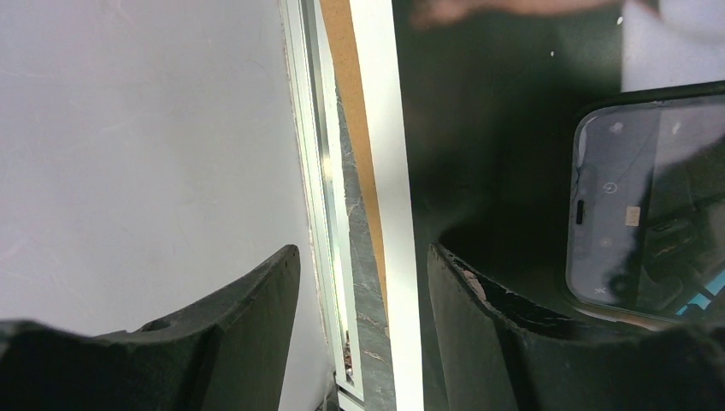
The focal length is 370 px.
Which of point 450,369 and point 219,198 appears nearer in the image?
point 450,369

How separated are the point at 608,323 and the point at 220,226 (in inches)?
7.85

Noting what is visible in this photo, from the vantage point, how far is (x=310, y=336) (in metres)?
0.322

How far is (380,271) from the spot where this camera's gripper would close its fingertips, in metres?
0.035

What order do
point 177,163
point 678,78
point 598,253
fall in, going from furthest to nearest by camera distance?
point 177,163 > point 598,253 > point 678,78

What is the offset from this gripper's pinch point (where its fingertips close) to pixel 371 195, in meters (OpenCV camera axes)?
(0.003, -0.023, 0.012)

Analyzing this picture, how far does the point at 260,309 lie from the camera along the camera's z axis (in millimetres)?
92

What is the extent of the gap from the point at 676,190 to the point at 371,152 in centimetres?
9.8

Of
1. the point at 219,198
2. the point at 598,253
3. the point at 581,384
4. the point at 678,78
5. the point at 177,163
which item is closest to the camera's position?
the point at 581,384

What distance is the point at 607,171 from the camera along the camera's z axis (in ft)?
0.326

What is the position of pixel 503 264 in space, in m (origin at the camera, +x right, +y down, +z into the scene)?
(0.048, 0.020, 0.131)

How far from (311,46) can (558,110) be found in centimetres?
11.5

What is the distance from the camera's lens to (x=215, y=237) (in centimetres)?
22.3

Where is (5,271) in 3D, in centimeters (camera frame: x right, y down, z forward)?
(-14.9, 2.7, 15.1)

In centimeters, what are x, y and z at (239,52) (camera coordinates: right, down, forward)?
(-7.3, -8.7, 20.8)

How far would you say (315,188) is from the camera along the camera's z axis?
0.252 m

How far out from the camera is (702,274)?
9.4cm

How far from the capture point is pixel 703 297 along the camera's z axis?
96 millimetres

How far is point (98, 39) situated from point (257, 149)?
0.095m

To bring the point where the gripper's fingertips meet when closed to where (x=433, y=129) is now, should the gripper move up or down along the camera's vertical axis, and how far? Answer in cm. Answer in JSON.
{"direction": "up", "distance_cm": 4.6}

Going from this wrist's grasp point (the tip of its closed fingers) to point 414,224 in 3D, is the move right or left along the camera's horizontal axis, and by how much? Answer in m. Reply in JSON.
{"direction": "right", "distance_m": 0.021}

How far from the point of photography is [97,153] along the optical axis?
166 mm

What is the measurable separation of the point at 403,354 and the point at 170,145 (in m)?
0.162

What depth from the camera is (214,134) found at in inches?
8.17

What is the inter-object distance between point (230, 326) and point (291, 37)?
181 mm

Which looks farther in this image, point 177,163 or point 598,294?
point 177,163

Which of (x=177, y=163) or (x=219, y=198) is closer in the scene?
(x=177, y=163)
